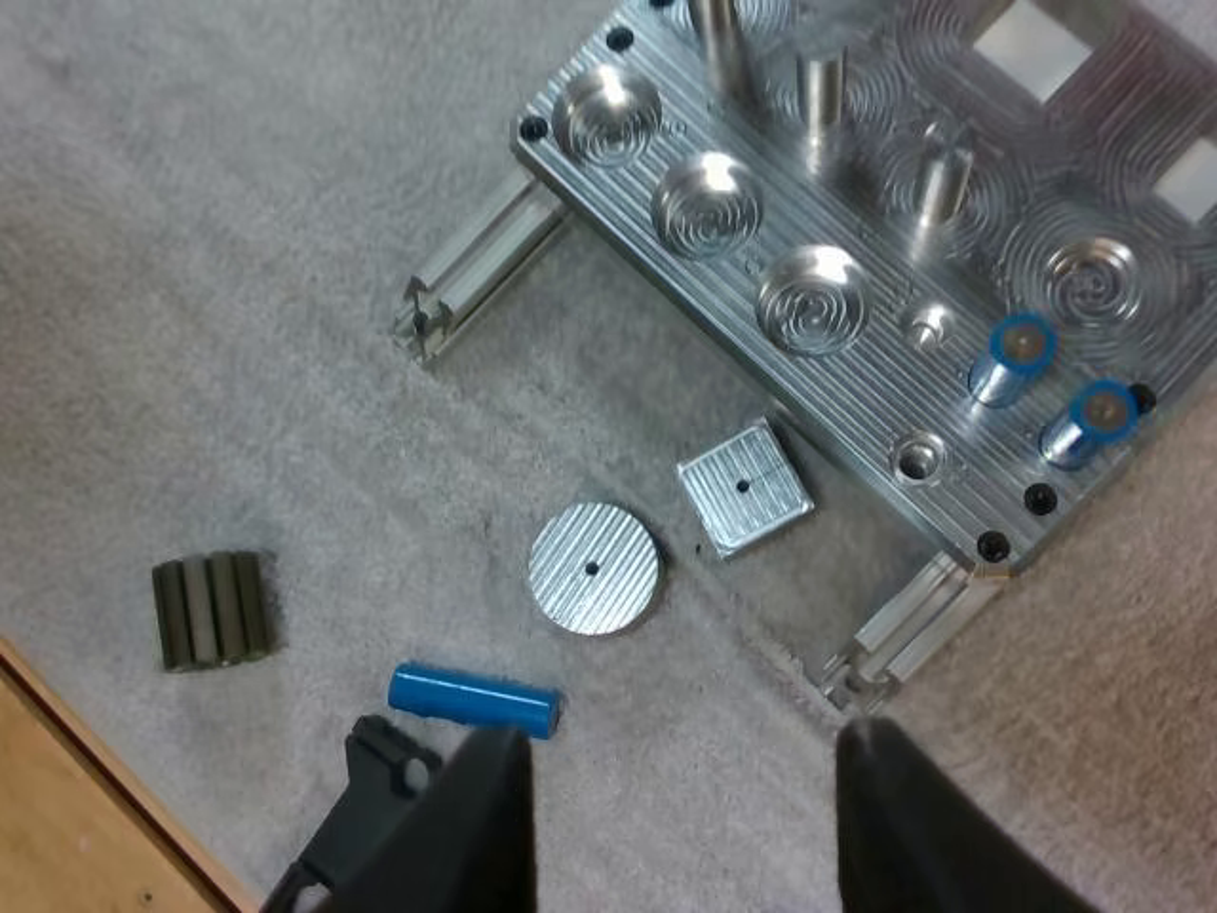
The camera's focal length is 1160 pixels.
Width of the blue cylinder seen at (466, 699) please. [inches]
approximately 0.7 inches
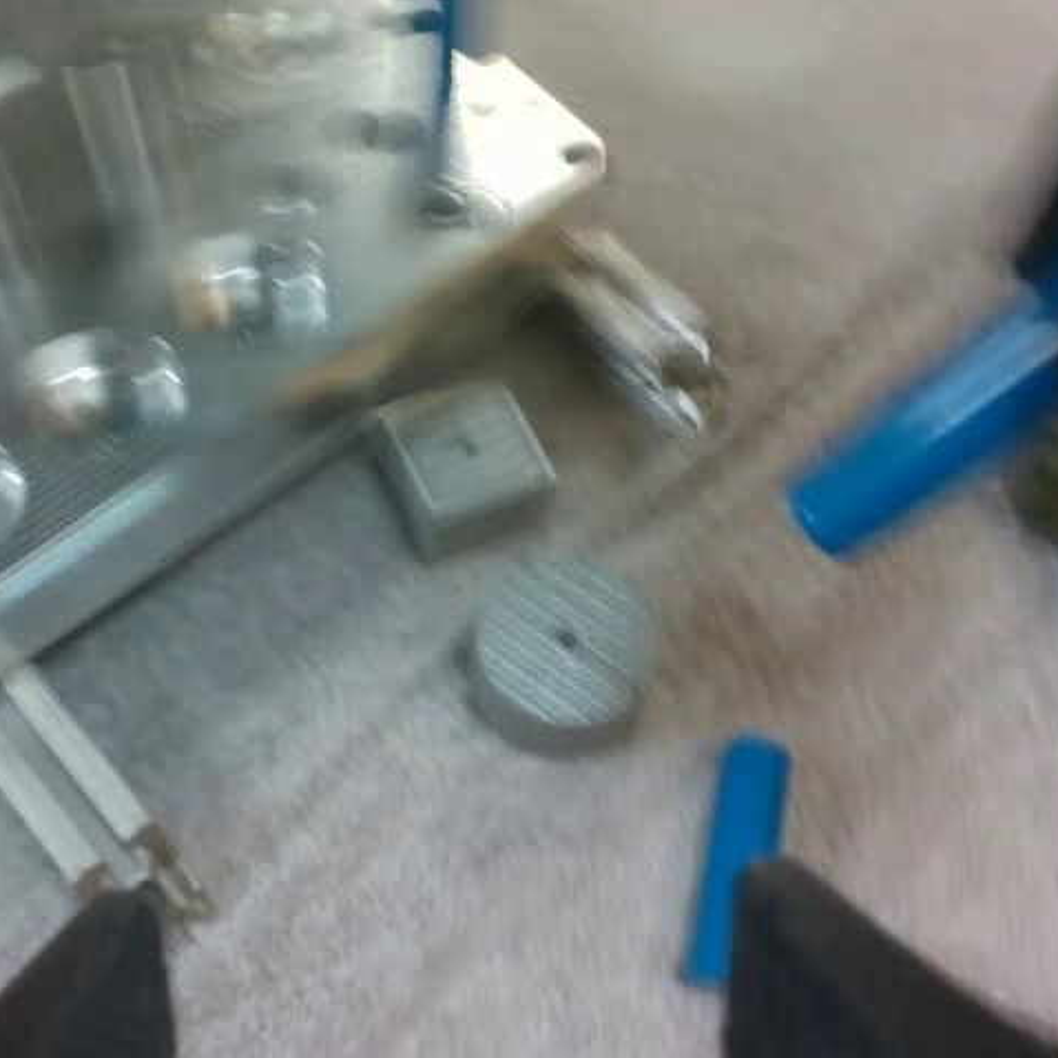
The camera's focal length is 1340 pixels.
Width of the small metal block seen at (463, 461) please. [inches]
approximately 1.7 inches
